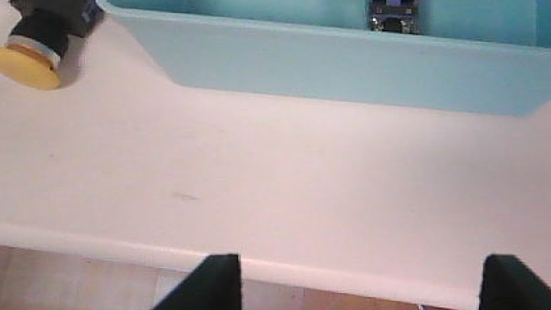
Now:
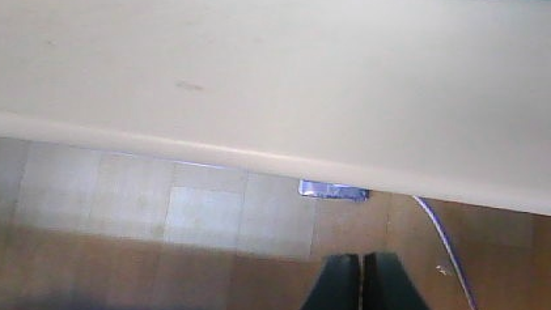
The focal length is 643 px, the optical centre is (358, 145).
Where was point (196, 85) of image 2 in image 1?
[190, 196]
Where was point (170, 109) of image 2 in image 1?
[164, 219]
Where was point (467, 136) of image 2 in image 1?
[446, 245]
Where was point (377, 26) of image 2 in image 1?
[361, 140]
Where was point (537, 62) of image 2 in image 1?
[510, 174]
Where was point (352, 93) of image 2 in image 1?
[337, 203]
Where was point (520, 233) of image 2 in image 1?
out of view
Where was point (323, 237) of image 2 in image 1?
out of view
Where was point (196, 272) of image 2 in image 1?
out of view
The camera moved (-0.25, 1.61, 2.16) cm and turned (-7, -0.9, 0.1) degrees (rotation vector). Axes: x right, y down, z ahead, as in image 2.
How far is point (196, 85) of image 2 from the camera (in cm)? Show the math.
Same point in image 1: (190, 196)
Lens distortion: small
With the camera's turn undone = (190, 196) rotated by (7, 0.9, -0.1) degrees = (201, 118)
Parallax in y = 118 - 85 = 33 px
Pixels from centre = 118 - 145 = -27 px
Depth = (focal length × move down - pixels from centre × move ahead) / parallax = (643 × 1.61 - (-27) × 2.16) / 33 = (1035.23 - (-58.32)) / 33 = 1093.55 / 33 = 33.1 cm
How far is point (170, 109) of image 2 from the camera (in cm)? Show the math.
Same point in image 1: (164, 219)
Lens distortion: small
With the camera's turn undone = (164, 219) rotated by (7, 0.9, -0.1) degrees = (176, 140)
Parallax in y = 140 - 109 = 31 px
Pixels from centre = 140 - 145 = -5 px
Depth = (focal length × move down - pixels from centre × move ahead) / parallax = (643 × 1.61 - (-5) × 2.16) / 31 = (1035.23 - (-10.8)) / 31 = 1046.03 / 31 = 33.7 cm
